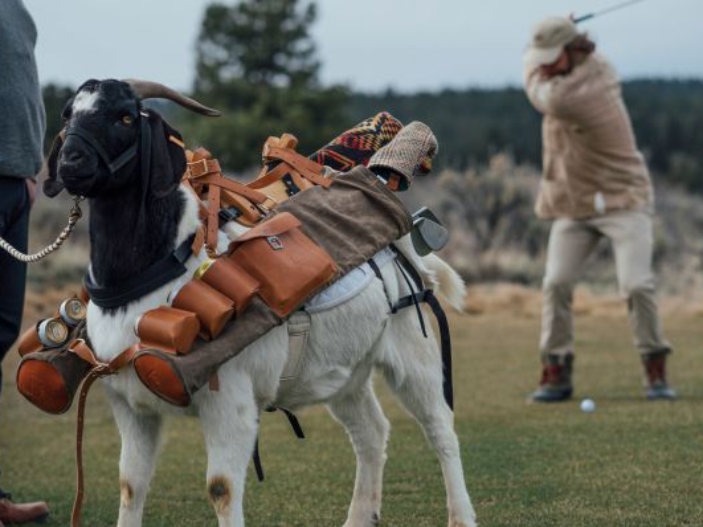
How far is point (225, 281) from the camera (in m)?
5.172
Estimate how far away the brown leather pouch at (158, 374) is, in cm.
489.1
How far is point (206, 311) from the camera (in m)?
5.066
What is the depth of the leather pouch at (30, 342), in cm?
549.2
